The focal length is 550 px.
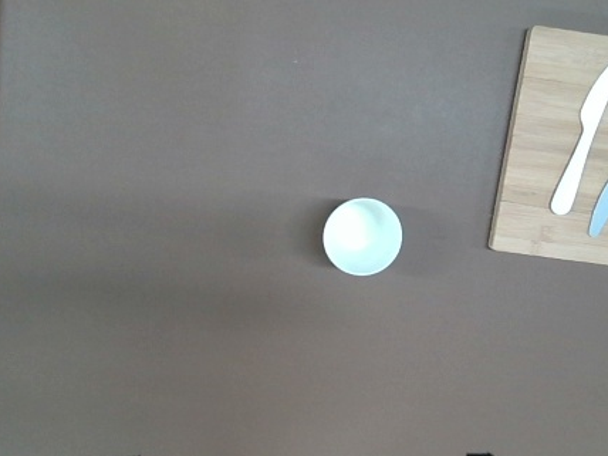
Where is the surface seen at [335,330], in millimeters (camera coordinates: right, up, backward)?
(38, -119, -631)

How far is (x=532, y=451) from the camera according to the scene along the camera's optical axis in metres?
0.64

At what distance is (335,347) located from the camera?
0.63 meters

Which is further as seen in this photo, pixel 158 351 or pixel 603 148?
pixel 158 351

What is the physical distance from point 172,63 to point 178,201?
0.477ft

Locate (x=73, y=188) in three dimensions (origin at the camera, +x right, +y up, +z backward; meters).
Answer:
(-0.252, 0.043, -0.623)

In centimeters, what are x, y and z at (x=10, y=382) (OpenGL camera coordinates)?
(-34.4, -18.3, -65.4)

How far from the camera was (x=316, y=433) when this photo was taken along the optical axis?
25.50 inches

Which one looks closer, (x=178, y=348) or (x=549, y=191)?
(x=549, y=191)

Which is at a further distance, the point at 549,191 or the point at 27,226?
the point at 27,226

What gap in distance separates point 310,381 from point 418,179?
265 millimetres

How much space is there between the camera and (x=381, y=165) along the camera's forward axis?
0.60 meters

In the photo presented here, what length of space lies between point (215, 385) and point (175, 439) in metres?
0.09

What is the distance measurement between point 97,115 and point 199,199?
139 mm

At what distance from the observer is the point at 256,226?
620mm

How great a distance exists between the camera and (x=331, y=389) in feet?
2.10

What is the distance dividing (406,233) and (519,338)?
184 mm

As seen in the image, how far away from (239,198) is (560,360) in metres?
0.42

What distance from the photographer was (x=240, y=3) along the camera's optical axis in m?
0.59

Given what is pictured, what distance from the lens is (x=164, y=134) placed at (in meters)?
0.61

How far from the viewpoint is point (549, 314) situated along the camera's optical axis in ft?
2.03
